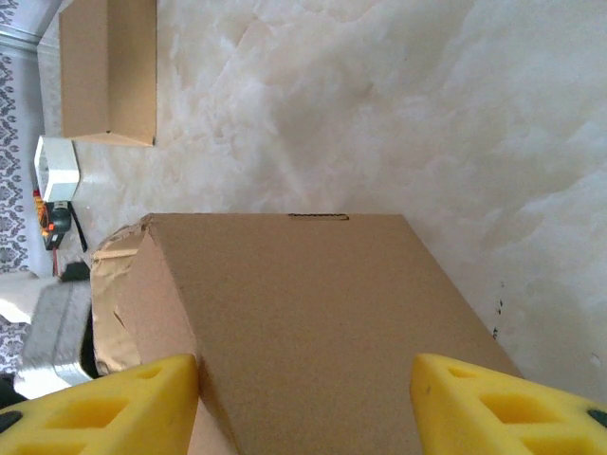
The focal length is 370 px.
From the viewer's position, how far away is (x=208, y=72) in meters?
0.338

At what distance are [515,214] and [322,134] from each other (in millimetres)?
130

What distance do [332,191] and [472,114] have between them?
96mm

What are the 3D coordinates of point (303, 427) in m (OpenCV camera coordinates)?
(0.000, 0.047, 0.089)

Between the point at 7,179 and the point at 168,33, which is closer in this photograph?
the point at 168,33

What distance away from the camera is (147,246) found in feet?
0.346

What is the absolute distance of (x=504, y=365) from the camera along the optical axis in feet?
0.563

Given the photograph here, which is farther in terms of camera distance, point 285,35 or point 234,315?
point 285,35

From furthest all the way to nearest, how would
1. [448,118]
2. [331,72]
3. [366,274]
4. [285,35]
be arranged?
[285,35], [331,72], [448,118], [366,274]

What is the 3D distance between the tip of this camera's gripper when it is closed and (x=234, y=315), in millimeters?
24

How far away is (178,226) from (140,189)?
1.236 ft

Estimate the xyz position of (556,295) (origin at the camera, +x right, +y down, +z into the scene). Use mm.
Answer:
(114, 29, 166)

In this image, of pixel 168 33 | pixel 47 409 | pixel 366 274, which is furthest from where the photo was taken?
pixel 168 33

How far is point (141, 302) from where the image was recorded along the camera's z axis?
4.48 inches

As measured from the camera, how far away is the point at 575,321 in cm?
16.2

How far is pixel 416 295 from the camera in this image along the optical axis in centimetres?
16.1

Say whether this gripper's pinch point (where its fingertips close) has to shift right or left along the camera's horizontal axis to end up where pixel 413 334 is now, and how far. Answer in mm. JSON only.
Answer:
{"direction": "right", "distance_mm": 41}

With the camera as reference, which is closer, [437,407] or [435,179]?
[437,407]

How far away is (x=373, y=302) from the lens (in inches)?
5.43

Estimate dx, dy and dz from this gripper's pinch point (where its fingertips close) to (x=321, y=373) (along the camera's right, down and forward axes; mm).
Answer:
(4, 4, 9)

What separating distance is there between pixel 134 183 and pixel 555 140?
43.5cm

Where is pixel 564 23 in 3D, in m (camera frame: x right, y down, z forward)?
(0.112, -0.090, 0.159)

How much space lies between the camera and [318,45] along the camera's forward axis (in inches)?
9.84

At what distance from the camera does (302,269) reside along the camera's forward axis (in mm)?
126

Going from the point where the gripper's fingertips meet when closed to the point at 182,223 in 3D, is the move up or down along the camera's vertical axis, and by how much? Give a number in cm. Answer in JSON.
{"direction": "up", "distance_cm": 3.8}

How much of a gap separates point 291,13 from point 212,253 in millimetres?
226

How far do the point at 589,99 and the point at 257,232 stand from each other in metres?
0.149
